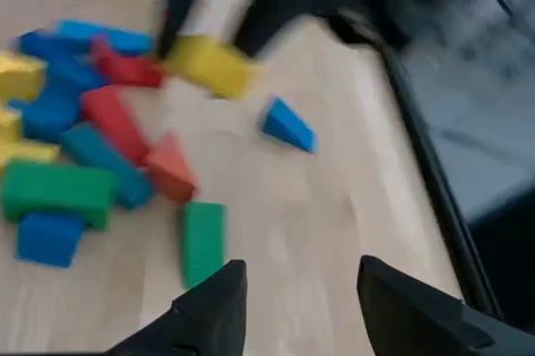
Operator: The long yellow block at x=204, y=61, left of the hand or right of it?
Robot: Left.
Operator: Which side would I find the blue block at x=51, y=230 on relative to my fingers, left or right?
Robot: Left.
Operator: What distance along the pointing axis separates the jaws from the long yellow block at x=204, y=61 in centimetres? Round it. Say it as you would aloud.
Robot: Six centimetres.
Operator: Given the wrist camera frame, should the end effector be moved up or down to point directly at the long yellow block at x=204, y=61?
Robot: Up.
